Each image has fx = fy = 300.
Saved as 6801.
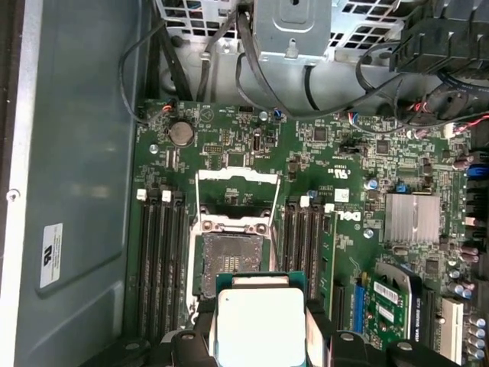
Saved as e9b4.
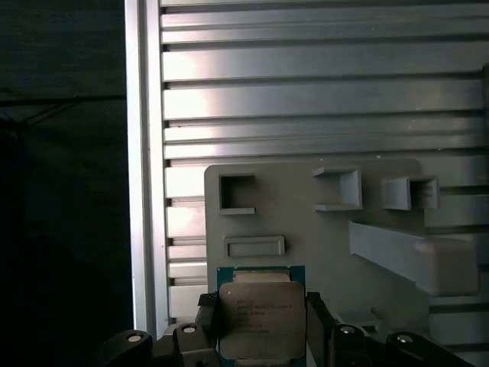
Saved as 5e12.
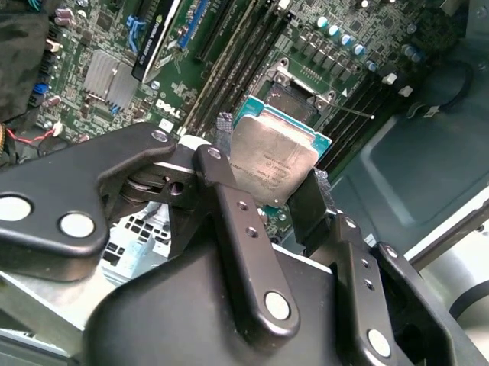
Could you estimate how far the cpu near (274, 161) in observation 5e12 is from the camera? 142 mm
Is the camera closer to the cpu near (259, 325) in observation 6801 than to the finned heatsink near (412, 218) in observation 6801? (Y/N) Y
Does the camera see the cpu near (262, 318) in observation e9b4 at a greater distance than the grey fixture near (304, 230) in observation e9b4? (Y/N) N
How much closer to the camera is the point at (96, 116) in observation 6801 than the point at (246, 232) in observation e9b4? 103 mm
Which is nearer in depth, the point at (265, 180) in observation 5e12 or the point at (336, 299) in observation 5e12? The point at (336, 299) in observation 5e12
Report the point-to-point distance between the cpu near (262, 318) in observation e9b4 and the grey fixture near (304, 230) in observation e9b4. 159 mm
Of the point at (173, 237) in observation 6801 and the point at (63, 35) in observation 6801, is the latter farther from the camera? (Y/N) N
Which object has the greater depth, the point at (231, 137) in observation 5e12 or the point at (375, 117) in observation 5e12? The point at (375, 117) in observation 5e12
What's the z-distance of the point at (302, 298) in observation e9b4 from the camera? 150 mm
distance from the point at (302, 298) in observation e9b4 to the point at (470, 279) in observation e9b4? 92 mm
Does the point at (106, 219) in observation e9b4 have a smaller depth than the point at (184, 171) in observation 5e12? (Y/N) N
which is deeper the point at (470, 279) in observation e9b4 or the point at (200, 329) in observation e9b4 The point at (470, 279) in observation e9b4
